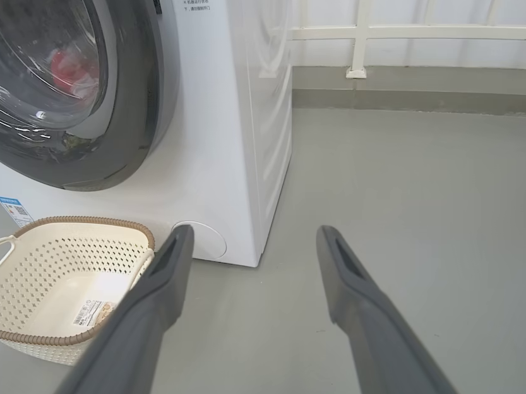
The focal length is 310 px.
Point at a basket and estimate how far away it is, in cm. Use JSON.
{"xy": [41, 302], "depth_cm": 58.1}
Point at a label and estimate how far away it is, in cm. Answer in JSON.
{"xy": [95, 309], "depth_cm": 55.8}
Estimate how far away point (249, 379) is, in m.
0.443
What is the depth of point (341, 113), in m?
1.044
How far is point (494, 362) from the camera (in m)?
0.421
